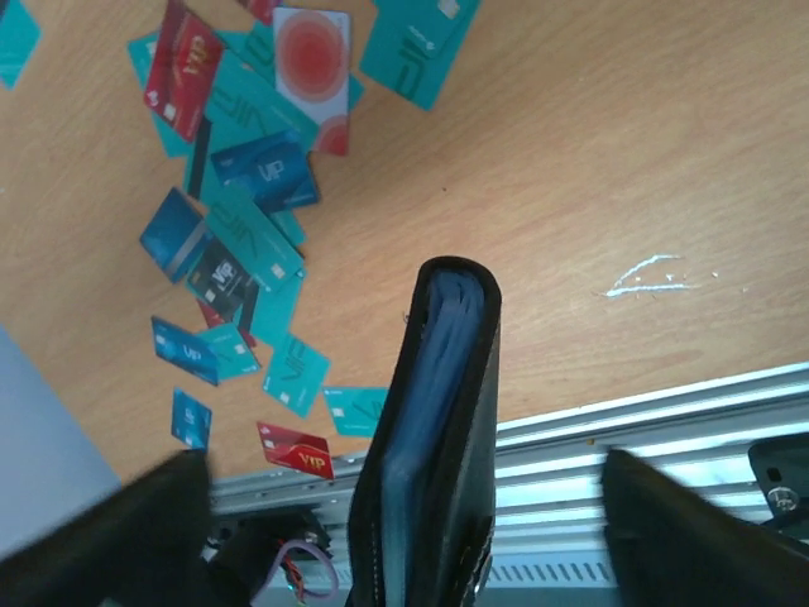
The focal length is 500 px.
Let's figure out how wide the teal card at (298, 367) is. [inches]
2.0 inches
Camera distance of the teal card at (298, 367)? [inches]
17.5 inches
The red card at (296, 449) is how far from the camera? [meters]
0.500 meters
